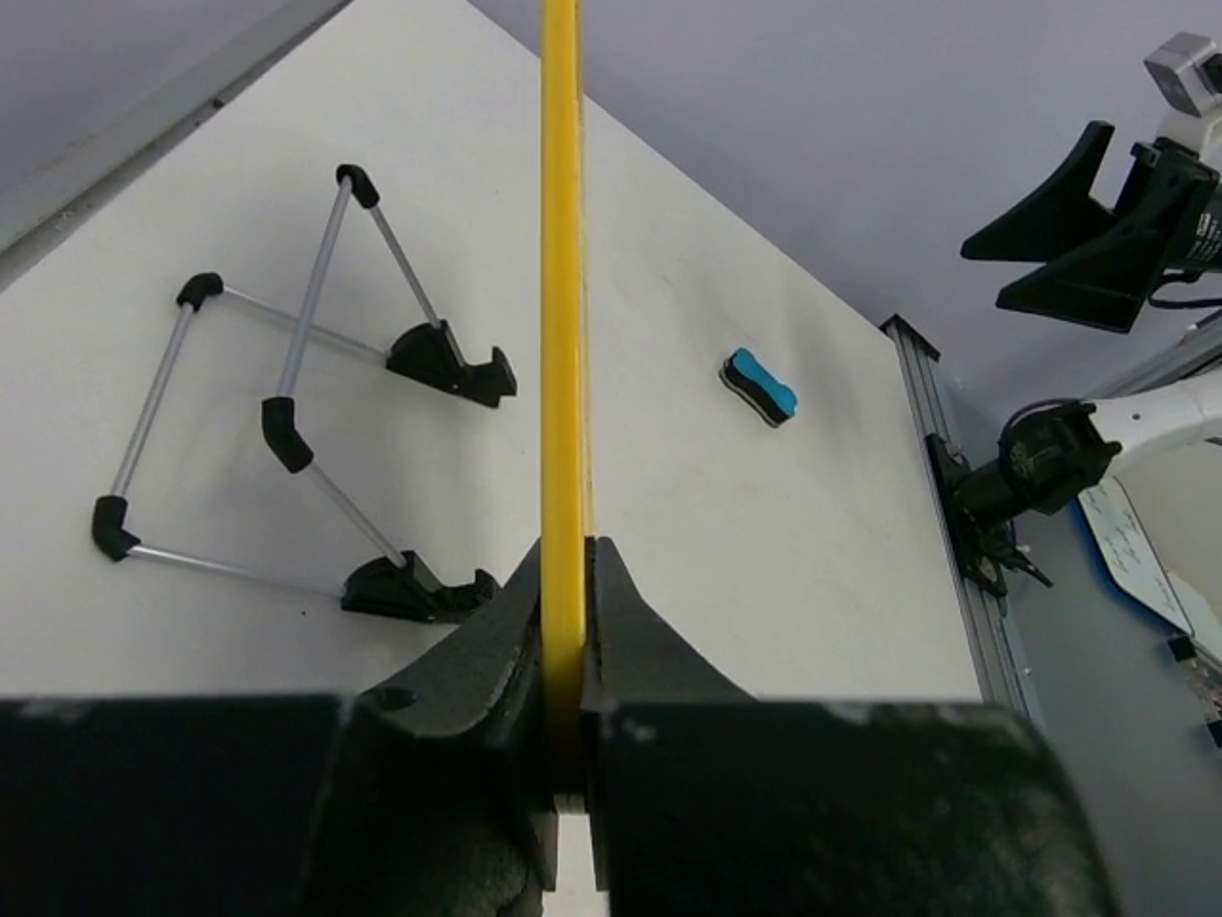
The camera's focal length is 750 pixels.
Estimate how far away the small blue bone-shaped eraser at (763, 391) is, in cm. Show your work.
True size ≈ 7.4 cm
Edge pixels: (727, 359), (791, 416)
Apparent size = √((791 - 727)² + (416 - 359)²) = 86 px
Distance = focal length · true size / apparent size = 750 · 7.4 / 86 = 64.5 cm
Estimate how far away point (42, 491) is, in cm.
28.1
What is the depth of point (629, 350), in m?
0.58
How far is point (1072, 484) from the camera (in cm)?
70.1
